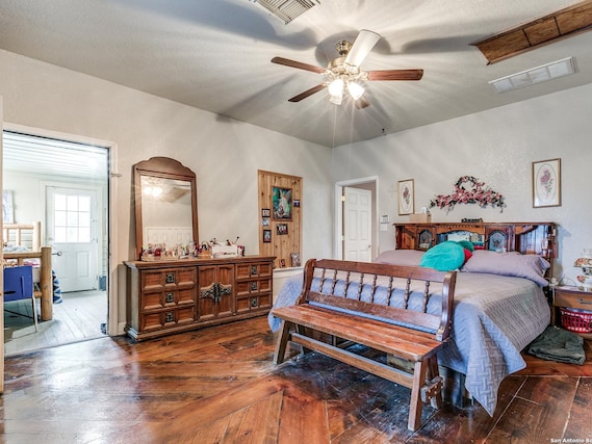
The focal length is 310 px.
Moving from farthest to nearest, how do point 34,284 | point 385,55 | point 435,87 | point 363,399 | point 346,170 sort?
point 346,170
point 34,284
point 435,87
point 385,55
point 363,399

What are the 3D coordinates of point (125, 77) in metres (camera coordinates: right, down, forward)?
(-1.72, -1.46, 3.25)

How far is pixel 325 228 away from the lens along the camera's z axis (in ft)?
18.3

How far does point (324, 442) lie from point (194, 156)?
11.2ft

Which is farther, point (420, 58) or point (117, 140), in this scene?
point (117, 140)

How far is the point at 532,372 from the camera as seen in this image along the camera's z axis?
2393 mm

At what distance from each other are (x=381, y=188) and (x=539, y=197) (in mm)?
2102

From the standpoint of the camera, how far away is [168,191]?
378 centimetres

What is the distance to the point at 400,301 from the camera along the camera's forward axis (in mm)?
2238

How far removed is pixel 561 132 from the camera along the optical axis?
3349mm

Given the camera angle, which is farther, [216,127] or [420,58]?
[216,127]

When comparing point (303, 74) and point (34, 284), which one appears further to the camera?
point (34, 284)

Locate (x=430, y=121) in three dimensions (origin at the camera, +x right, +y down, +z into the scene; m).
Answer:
(1.87, -1.40, 4.30)

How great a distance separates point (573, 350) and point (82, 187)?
322 inches

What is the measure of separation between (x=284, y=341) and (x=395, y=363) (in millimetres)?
903

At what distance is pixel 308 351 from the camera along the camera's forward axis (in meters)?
2.84

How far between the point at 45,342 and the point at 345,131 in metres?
4.51

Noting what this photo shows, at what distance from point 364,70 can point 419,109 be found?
4.10ft

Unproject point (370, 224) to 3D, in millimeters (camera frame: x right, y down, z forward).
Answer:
(1551, 42, 6417)

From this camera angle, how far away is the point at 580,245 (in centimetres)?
322

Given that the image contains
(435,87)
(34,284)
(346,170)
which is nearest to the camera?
(435,87)

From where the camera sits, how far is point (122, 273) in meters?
3.43

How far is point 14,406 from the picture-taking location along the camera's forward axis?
2042 mm
